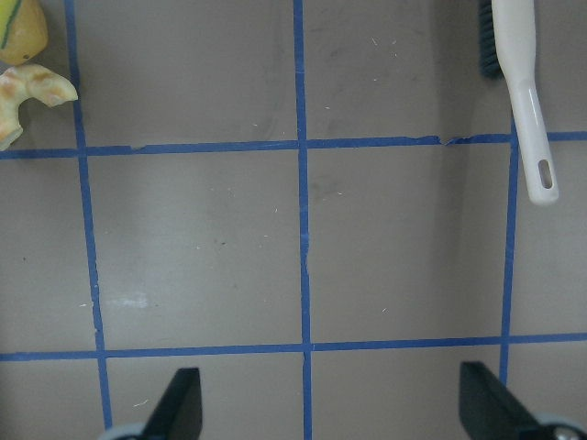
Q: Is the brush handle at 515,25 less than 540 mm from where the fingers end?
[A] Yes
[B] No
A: [A] Yes
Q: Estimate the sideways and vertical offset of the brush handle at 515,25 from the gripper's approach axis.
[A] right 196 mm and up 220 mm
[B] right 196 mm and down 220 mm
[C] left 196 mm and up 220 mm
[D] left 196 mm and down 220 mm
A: [A] right 196 mm and up 220 mm
